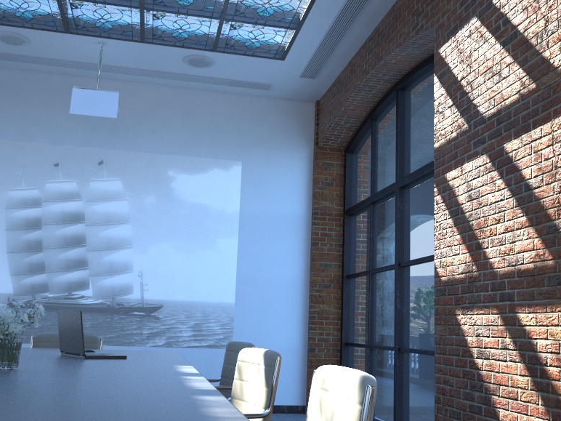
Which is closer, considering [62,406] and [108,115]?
[62,406]

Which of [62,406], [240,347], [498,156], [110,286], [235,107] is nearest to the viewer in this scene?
[62,406]

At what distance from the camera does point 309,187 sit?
8.39 metres

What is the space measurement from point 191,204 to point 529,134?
5.17 meters

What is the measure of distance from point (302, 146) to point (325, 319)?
226 cm

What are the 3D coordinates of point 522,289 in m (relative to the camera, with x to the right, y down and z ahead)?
(1.32, 0.43, 3.47)

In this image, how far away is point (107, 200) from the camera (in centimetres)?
785

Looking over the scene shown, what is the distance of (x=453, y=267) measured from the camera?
4.30 metres

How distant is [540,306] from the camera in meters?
3.30

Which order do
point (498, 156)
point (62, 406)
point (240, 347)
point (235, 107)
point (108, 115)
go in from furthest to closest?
point (235, 107)
point (108, 115)
point (240, 347)
point (498, 156)
point (62, 406)

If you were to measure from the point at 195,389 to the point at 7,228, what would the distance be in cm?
606

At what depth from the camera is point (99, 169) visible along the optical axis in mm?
7894

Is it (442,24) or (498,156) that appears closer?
(498,156)

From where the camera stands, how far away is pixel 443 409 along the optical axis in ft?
14.0

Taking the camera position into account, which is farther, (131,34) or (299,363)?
(299,363)

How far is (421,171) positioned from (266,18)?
2.13m

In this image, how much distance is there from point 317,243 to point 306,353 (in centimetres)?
139

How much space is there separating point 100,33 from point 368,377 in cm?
603

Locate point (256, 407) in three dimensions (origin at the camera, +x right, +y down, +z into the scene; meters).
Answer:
(-0.12, 0.94, 3.07)

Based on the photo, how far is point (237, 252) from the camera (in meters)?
8.06

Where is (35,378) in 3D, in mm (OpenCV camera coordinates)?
(-930, 639, 2463)

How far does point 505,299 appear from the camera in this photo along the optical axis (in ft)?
11.9

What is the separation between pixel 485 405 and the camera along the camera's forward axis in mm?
3761
